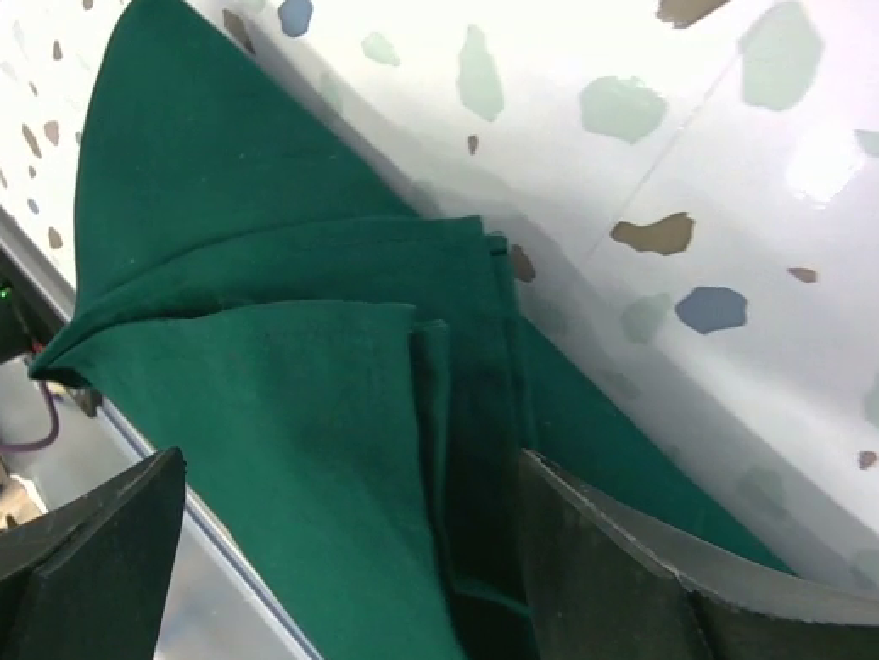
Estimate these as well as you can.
Tell me how far the end effector's fingertips are from the green cloth at 328,343.
Answer:
2.7 centimetres
